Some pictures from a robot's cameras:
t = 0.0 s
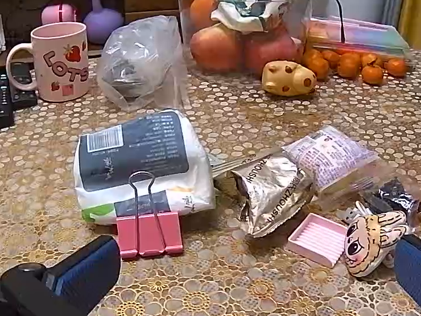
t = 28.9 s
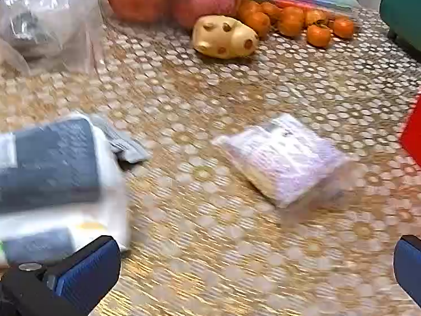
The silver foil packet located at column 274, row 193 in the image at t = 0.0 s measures 3 inches across.
